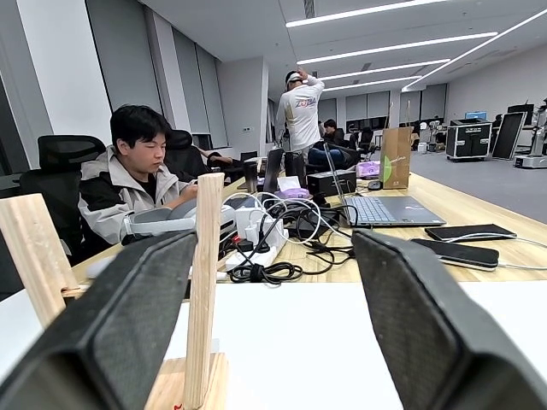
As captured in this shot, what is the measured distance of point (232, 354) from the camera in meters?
0.330

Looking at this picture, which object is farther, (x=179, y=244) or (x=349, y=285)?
(x=349, y=285)

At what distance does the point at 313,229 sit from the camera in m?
0.712

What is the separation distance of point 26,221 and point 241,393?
267 millimetres

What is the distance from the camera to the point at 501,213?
28.91 inches

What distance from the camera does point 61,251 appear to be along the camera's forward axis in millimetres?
254

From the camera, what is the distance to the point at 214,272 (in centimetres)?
24.3

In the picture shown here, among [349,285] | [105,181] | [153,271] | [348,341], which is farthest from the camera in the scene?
[105,181]

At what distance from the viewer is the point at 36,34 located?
128.3 cm

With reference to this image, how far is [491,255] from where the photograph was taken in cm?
49.2

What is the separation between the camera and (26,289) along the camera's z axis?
221 mm

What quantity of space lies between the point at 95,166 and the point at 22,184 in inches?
17.14

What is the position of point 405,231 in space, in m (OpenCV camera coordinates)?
(0.349, 0.028, 0.686)

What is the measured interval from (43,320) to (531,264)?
71.5cm

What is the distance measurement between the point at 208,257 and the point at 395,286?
7.53 inches

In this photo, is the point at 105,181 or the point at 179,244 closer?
the point at 179,244

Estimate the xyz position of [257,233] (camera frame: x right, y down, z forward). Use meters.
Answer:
(-0.036, 0.030, 0.602)

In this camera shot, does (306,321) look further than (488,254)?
No

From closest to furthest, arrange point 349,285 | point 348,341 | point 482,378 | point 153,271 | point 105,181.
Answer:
point 482,378, point 153,271, point 348,341, point 349,285, point 105,181

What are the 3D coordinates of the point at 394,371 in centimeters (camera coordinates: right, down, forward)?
(3.4, 4.3, 7.4)

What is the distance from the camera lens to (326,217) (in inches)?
30.46

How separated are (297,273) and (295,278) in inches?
0.96

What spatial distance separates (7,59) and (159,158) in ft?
3.588
